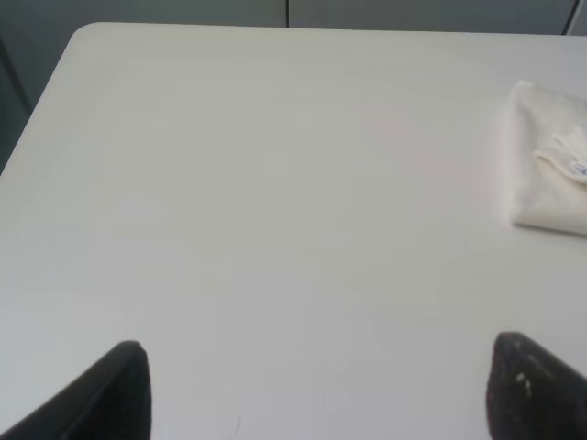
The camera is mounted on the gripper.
(1) Is pixel x=135, y=155 nearer the camera than pixel x=236, y=20, or is it the reverse?
Solution: Pixel x=135, y=155
(2) Guess how far pixel x=578, y=77 is from the lens. Answer in cm.
Solution: 60.7cm
(3) Is pixel x=67, y=90 more than 29cm from where the picture was taken?
Solution: Yes
(4) Say the depth of pixel x=377, y=205. Answer in cm.
Solution: 48.6cm
(5) Estimate the distance between the camera and pixel x=559, y=230. Answer in cm.
Solution: 47.2cm
